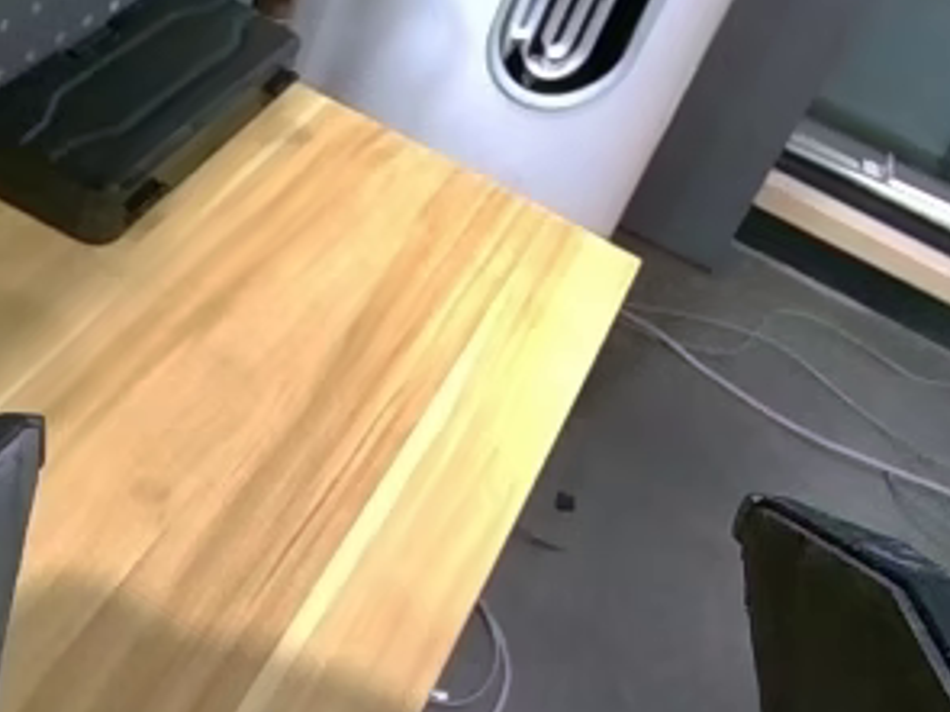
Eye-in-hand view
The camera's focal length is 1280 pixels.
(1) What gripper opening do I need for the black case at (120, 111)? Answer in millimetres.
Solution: 83 mm
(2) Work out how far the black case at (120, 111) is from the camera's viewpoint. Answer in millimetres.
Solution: 568 mm
